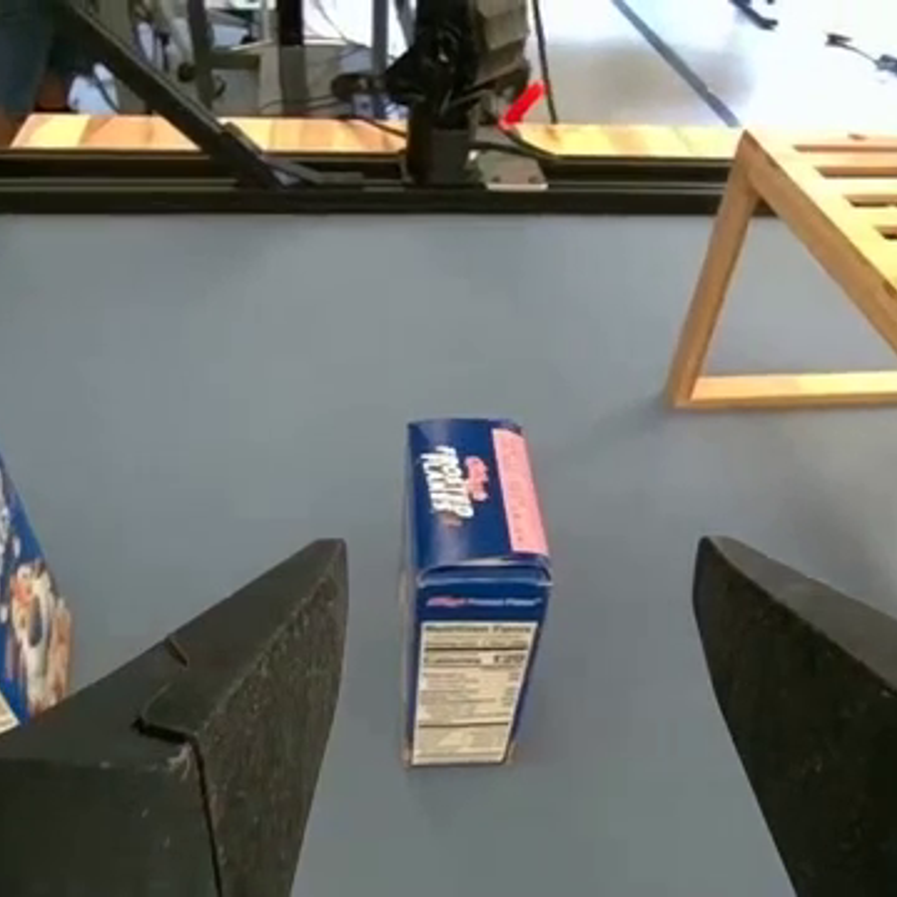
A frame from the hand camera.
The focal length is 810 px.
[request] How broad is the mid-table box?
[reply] 4.2 centimeters.
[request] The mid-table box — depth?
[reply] 24.3 centimeters.
